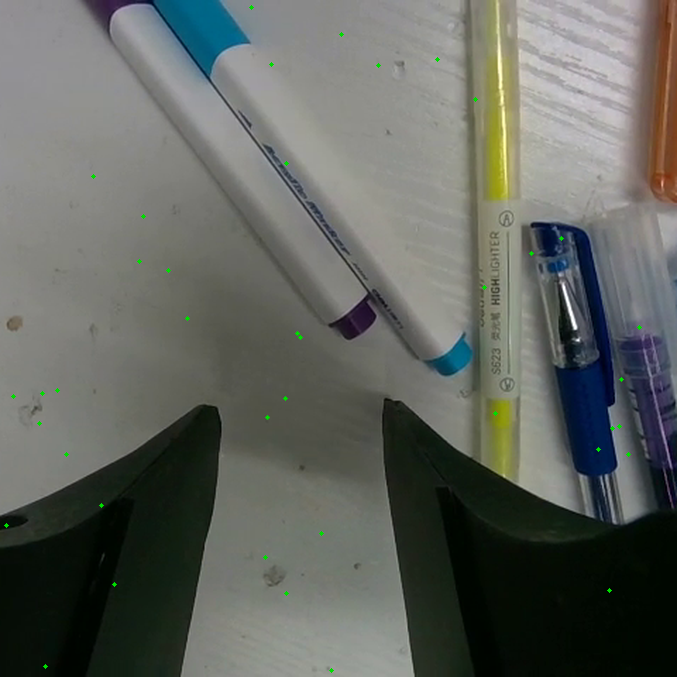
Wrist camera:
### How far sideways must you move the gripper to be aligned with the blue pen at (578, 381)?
right 2.7 inches

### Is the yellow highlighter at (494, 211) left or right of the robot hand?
right

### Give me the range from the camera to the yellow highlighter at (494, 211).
5.2 inches

